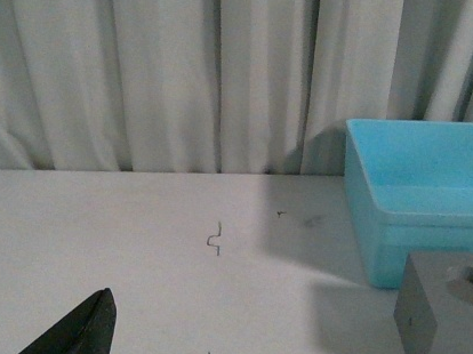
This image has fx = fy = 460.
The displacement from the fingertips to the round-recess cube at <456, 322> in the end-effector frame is 144 millimetres to the right, 177 millimetres down and 166 millimetres forward.
